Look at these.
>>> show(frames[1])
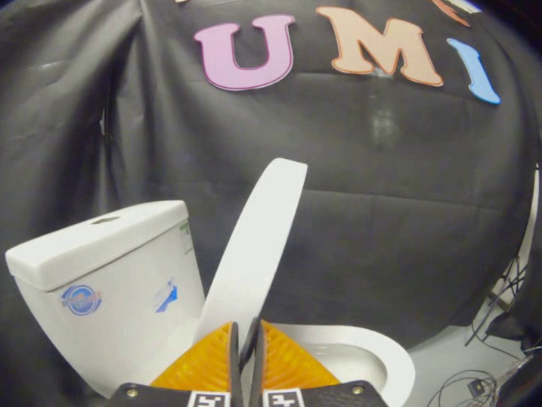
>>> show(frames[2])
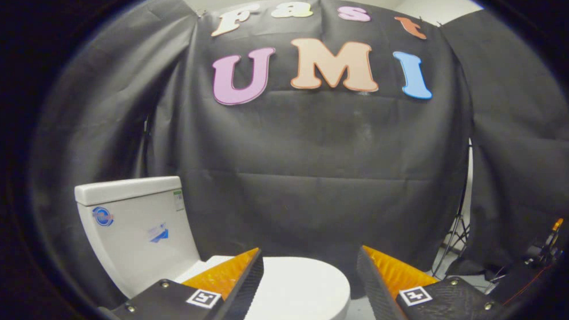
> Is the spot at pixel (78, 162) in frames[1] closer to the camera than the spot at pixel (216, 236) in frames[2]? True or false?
true
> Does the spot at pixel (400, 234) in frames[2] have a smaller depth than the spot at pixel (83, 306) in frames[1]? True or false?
false
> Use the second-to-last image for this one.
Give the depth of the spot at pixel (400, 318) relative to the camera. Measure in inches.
25.6 inches
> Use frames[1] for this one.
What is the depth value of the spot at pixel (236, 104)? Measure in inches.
26.6 inches
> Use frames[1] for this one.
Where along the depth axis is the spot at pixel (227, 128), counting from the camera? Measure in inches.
27.2 inches
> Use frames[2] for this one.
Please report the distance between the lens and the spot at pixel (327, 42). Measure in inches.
28.0 inches
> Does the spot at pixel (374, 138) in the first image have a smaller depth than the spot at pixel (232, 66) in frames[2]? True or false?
true
